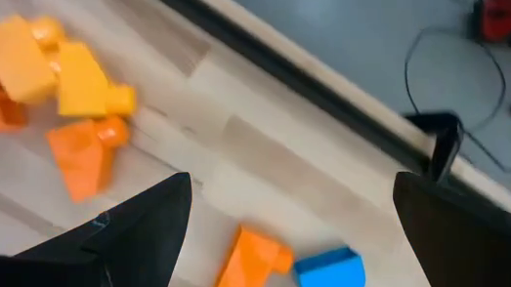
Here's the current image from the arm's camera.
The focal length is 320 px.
<question>is the robot's hand on the left or right of the blue block seen at (328,272) in this shot?
a) right
b) left</question>
<answer>b</answer>
<question>Is the yellow block seen at (14,53) sitting left or right of the blue block seen at (328,272) in the photo?
a) left
b) right</question>
<answer>a</answer>
<question>Measured against the blue block seen at (328,272), does the orange block seen at (83,142) sit left or right in the frame?
a) right
b) left</question>
<answer>b</answer>
<question>If we drive the gripper forward 7.1 cm, do the fingertips go past the point where they'd be even with the yellow block seen at (14,53)?
a) Yes
b) No</question>
<answer>b</answer>
